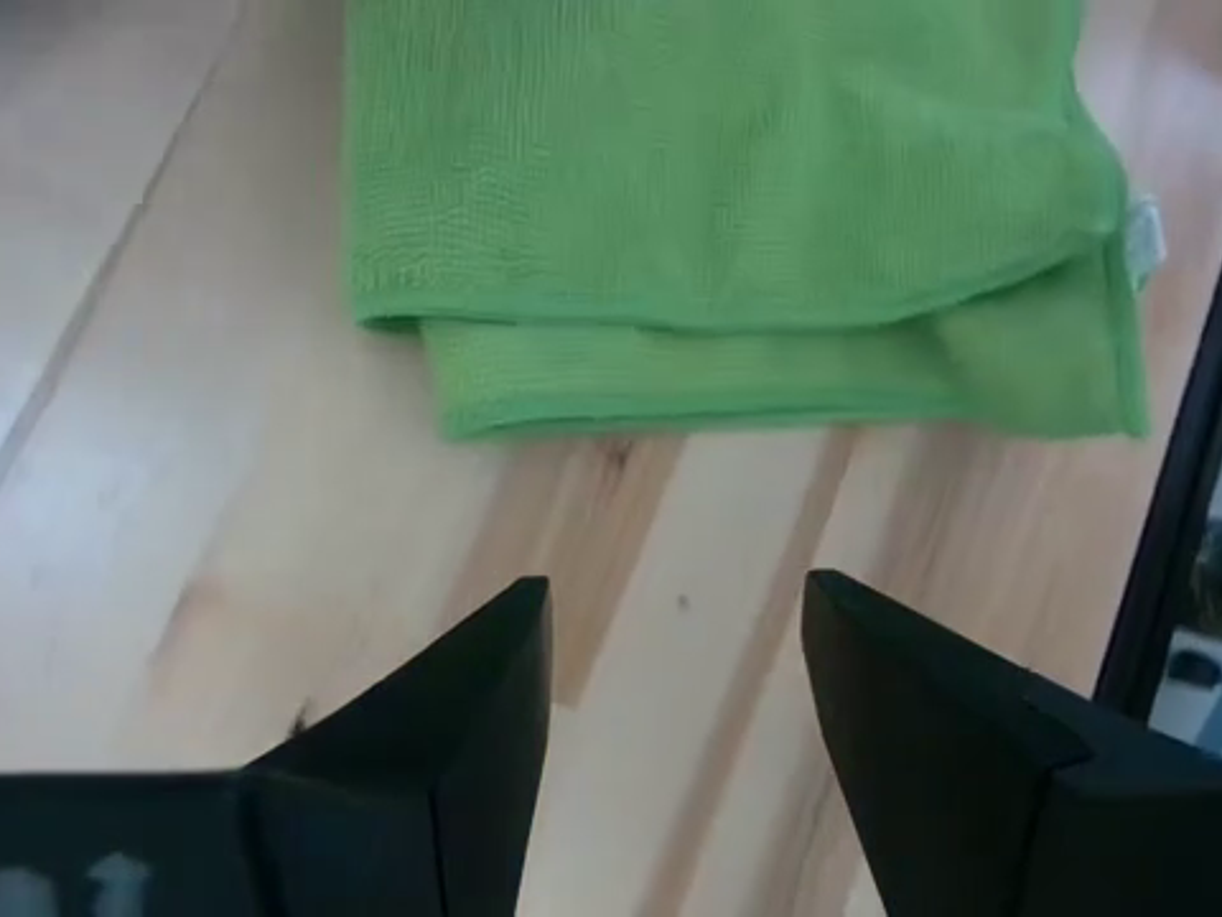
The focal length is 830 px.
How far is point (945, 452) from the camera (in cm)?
22.3
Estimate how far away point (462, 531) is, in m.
0.19
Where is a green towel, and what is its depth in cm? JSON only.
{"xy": [734, 212], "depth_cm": 19.4}
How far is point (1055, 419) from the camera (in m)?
0.19
